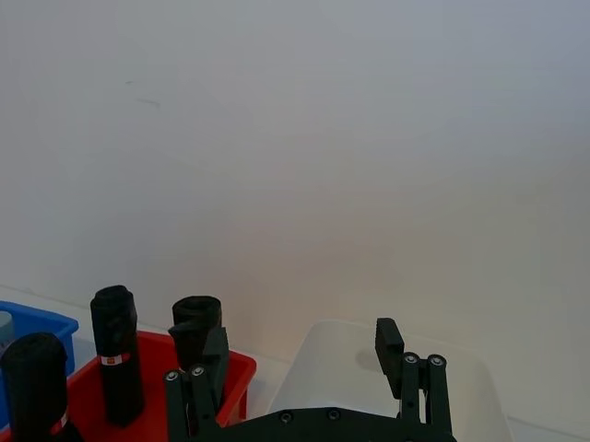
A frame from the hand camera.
**Question:** Ranking the point at (134, 155) and the point at (248, 48) by distance from the camera, which comes out farther?
**Answer:** the point at (134, 155)

**Question:** What depth does the camera see the point at (15, 82) at? Round it. Write numbers in words.
**Answer:** twenty-one inches

**Question:** the depth at the point at (334, 190)? Round it. Write numbers in words.
**Answer:** seventeen inches

**Question:** Need depth of the point at (331, 189) from the camera. Round it. Write numbers in words.
**Answer:** seventeen inches

**Question:** Depth reading at the point at (31, 185)? Round it. Write numbers in words.
**Answer:** twenty-three inches

**Question:** The point at (475, 55) — depth? Round it. Write numbers in words.
**Answer:** fourteen inches

**Question:** Please determine how far apart the point at (475, 55) and the point at (15, 82) are. Round it. Write numbers in words.
**Answer:** twenty-four inches

**Question:** Find the distance between the point at (334, 190) and the point at (134, 155). Round it. Write numbers in words.
**Answer:** eleven inches

